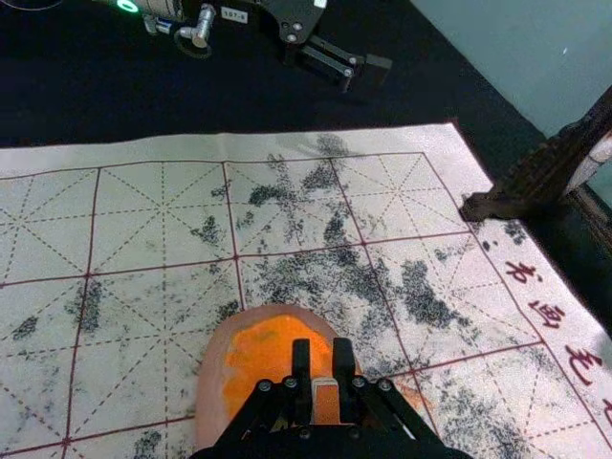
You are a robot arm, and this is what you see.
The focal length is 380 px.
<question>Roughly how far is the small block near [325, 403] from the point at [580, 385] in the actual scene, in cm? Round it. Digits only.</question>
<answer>20</answer>
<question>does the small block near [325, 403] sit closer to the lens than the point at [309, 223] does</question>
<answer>yes</answer>
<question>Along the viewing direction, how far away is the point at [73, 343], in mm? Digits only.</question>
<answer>220</answer>
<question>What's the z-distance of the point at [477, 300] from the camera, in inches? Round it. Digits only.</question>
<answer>11</answer>
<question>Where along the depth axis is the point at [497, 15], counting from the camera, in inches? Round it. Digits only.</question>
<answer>18</answer>
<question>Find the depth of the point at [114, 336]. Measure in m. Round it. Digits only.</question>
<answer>0.23</answer>
